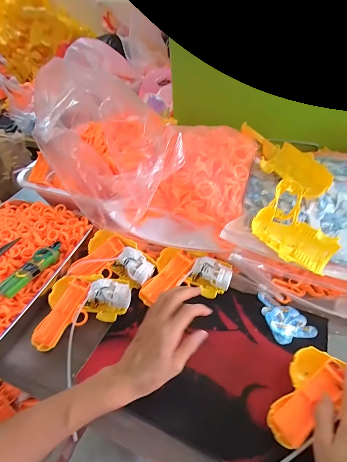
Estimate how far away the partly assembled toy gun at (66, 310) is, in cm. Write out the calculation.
Edges: (31, 336), (131, 291)
True size ≈ 17.7 cm
Size in the image = √((131 - 31)² + (336 - 291)²) = 110 px
Focal length ≈ 260 px
Distance from the camera = focal length · true size / size in the image = 260 · 17.7 / 110 = 41.8 cm
